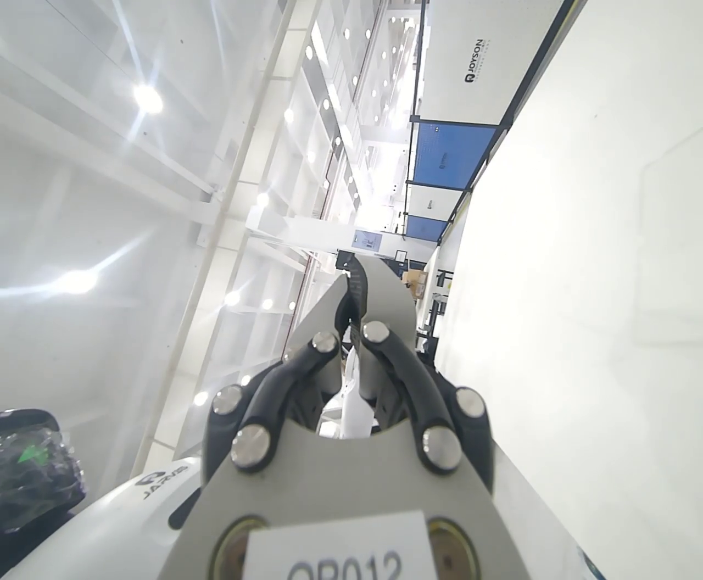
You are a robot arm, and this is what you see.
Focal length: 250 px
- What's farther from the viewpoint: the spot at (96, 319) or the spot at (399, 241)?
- the spot at (399, 241)
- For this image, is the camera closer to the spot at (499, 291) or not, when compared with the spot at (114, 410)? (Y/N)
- Y
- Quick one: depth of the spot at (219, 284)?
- 335 cm
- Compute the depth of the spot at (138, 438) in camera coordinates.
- 311 cm
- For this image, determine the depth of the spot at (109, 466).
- 287 cm
